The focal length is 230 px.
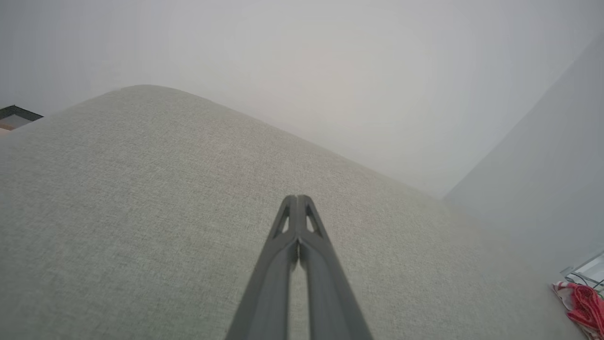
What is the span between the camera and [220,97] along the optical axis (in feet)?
2.09

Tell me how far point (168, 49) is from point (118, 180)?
1.648 feet

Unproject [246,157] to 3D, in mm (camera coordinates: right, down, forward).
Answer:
(-76, -5, 324)

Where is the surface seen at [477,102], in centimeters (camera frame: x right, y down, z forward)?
(48.0, -15.9, 60.9)

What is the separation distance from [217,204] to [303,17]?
1.597 feet

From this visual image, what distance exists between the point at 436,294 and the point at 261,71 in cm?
57.7

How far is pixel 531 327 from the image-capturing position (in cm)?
28.5

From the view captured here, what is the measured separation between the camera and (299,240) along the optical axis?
0.252 feet

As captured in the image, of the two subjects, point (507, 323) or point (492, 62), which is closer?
point (507, 323)

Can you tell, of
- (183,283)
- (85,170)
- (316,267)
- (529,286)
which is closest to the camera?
(316,267)

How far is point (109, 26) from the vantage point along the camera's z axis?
561 millimetres

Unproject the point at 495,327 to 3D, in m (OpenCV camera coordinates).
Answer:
(0.234, 0.199, 0.258)

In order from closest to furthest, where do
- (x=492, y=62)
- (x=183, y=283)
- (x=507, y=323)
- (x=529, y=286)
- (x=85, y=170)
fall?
(x=183, y=283), (x=85, y=170), (x=507, y=323), (x=529, y=286), (x=492, y=62)

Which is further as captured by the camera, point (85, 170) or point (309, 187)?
point (309, 187)

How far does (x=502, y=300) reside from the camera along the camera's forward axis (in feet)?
0.99

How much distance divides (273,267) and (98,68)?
82.9 cm

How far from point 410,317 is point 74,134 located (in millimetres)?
412

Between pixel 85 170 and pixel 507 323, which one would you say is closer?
pixel 85 170

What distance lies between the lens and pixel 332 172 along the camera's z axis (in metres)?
0.39

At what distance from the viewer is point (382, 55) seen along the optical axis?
56.3 cm

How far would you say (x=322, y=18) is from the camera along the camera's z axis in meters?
0.53

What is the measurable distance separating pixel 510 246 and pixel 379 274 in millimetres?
436

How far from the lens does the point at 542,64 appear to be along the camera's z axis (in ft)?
1.80
